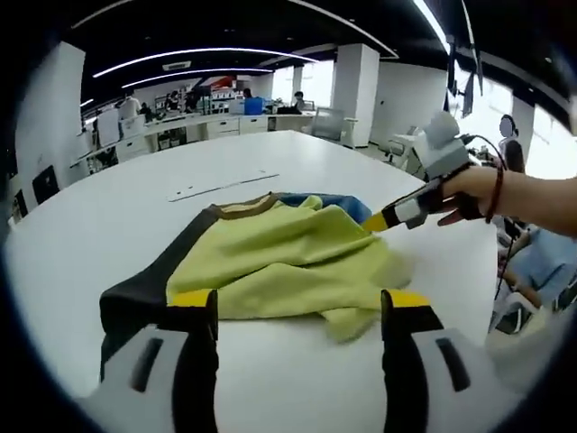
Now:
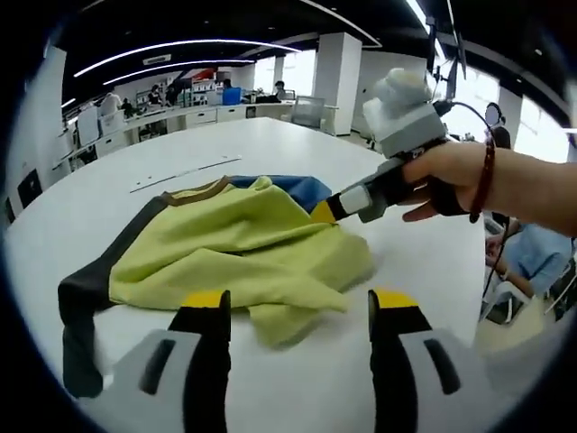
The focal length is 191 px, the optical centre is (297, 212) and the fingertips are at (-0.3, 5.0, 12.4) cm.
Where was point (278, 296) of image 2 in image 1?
[350, 301]
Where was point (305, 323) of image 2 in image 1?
[363, 323]
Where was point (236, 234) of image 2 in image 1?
[301, 249]
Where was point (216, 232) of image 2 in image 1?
[279, 246]
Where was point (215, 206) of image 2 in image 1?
[276, 222]
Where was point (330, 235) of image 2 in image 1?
[379, 248]
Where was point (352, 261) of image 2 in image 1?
[394, 272]
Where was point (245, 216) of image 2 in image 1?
[306, 232]
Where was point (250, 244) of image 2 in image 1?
[315, 257]
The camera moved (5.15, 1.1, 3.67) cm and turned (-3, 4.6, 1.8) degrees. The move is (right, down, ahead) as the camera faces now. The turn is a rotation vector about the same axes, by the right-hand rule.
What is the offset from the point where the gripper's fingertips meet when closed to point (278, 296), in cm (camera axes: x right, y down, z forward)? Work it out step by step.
Match in image 1: (350, 301)
Lens distortion: too large to triangulate
Depth ≈ 13.4 cm
Right of the camera ≈ -1.4 cm
Down from the camera ≈ 6.4 cm
From the fingertips = (right, down, depth) − fingertips = (-1.4, 6.4, 13.4) − (-0.3, 5.0, 12.4) = (-1.1, 1.4, 1.0) cm
Between the fingers? maybe
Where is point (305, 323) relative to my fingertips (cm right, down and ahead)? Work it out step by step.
Match in image 1: (363, 323)
Lens distortion: too large to triangulate
Depth ≈ 13.6 cm
Right of the camera ≈ 0.6 cm
Down from the camera ≈ 9.0 cm
From the fingertips = (right, down, depth) − fingertips = (0.6, 9.0, 13.6) − (-0.3, 5.0, 12.4) = (0.9, 4.0, 1.2) cm
Between the fingers? no
